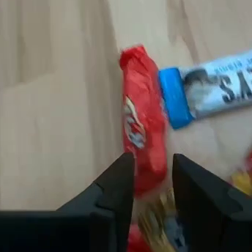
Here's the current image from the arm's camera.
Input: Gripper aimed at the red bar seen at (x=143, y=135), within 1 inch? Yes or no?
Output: yes
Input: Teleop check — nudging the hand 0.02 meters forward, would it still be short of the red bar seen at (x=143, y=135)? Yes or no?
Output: no
